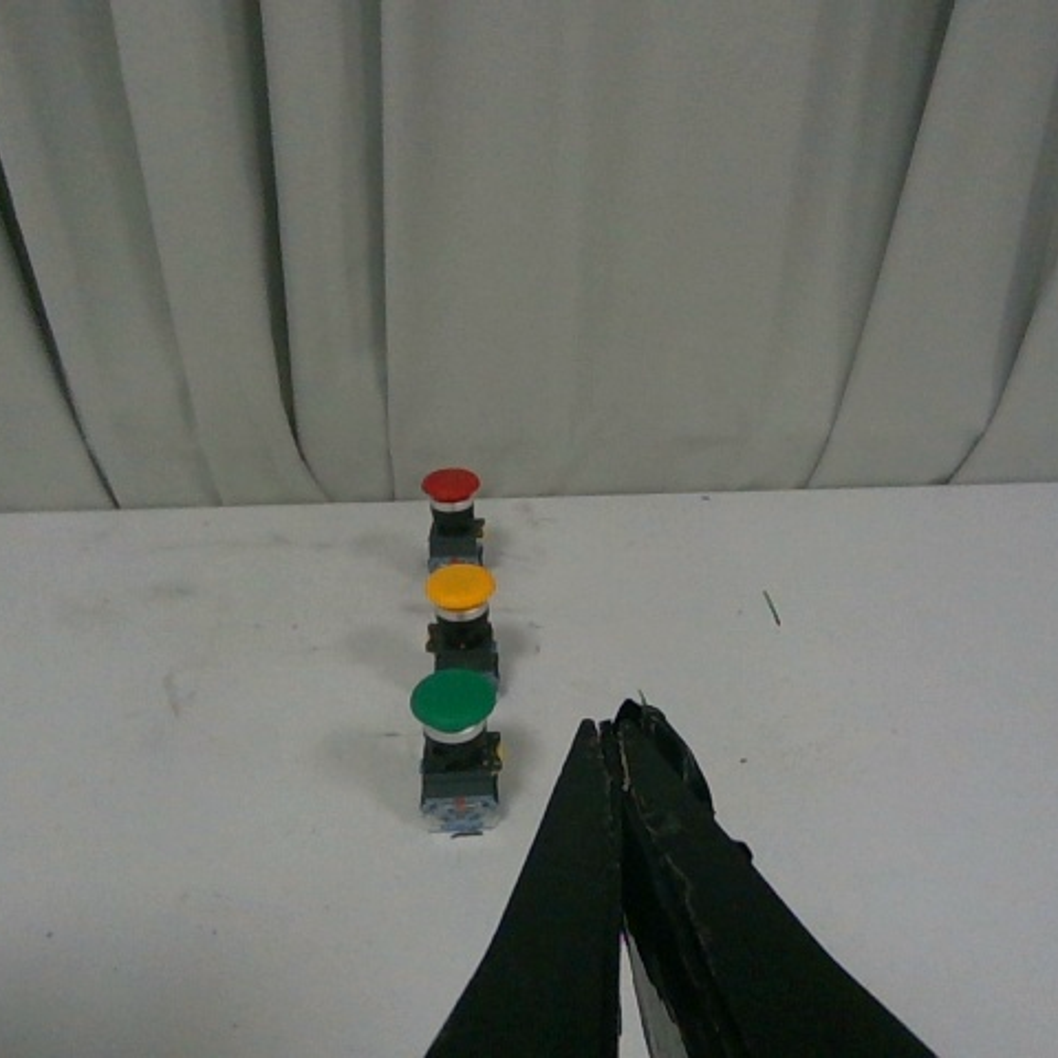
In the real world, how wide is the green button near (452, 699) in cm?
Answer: about 3.8 centimetres
